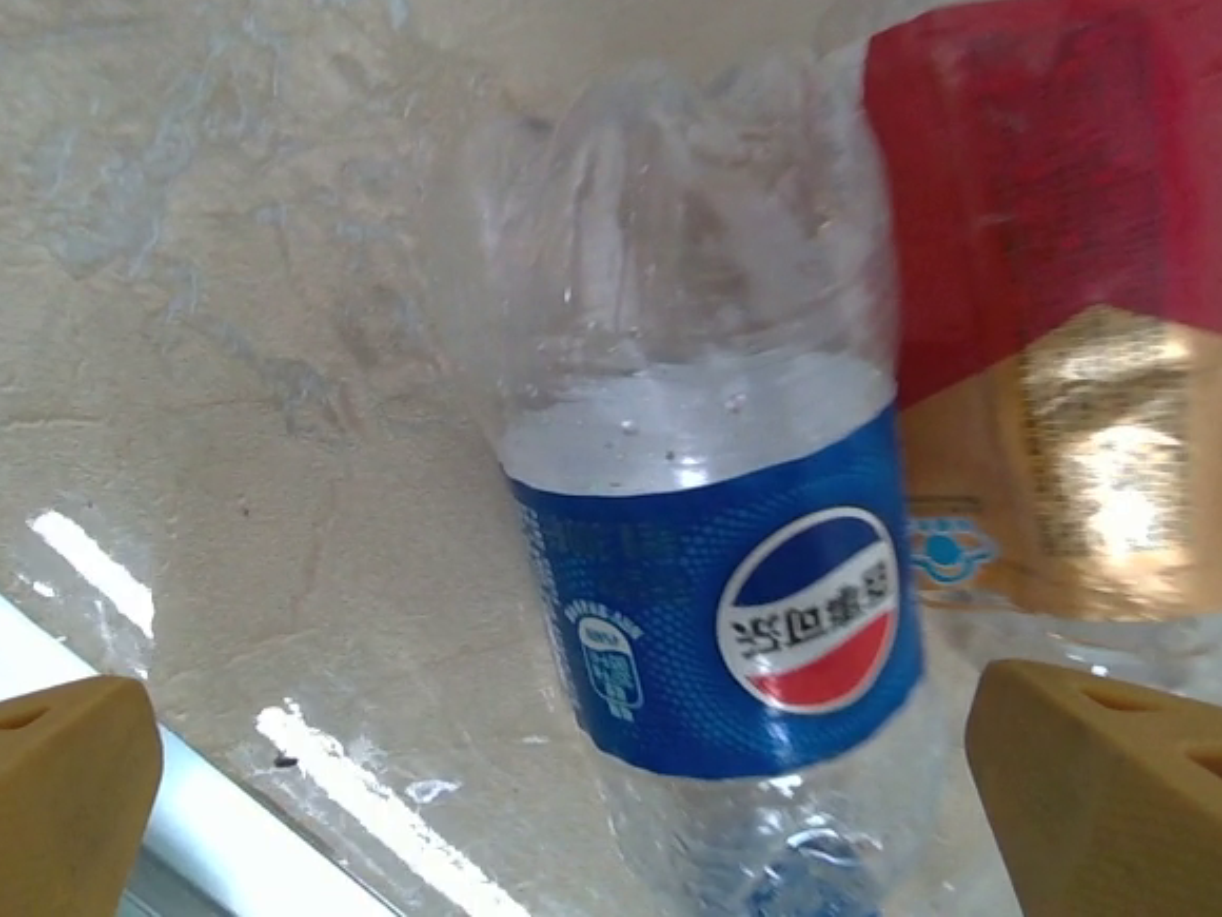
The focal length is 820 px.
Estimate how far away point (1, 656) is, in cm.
13.7
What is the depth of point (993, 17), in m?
0.11
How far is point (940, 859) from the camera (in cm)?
17.5
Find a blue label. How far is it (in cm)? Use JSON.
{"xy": [732, 620], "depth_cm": 10.3}
